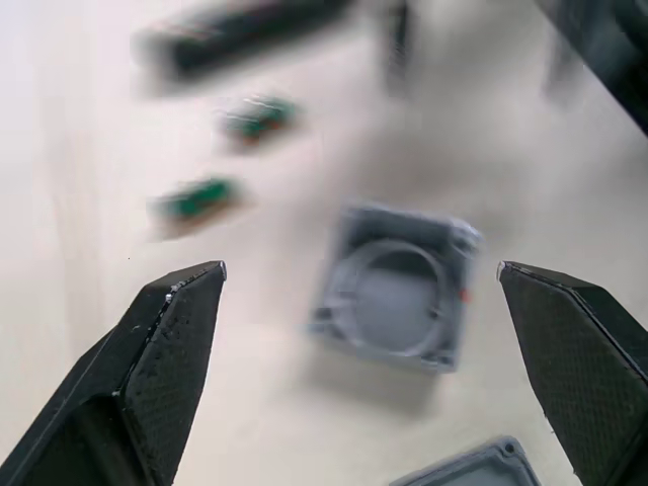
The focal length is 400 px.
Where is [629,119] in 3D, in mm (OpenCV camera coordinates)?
(207, -83, 266)

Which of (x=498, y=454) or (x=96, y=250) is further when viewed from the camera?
(x=96, y=250)

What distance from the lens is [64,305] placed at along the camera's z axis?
0.251m

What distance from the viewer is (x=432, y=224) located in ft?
0.641

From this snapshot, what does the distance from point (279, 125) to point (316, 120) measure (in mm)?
26

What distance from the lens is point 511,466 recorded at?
0.190 meters

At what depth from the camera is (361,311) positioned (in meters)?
0.220

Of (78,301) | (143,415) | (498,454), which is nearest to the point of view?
(143,415)

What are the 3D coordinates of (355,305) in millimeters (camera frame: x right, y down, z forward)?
(17, 35, 220)

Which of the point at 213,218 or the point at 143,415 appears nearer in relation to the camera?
the point at 143,415

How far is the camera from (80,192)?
28.3 cm

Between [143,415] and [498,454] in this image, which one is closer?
[143,415]

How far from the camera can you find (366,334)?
0.217m

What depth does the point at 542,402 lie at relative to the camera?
0.081m

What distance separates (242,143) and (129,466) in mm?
247

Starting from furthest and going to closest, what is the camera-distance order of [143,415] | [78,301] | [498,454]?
[78,301] → [498,454] → [143,415]

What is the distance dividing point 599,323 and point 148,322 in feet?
0.251

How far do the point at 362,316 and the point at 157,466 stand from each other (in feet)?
0.534

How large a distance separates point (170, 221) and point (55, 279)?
85 millimetres

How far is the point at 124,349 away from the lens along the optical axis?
0.062m

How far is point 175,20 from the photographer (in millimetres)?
341

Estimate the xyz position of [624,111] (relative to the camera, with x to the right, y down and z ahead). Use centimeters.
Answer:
(20.5, -8.9, 26.9)
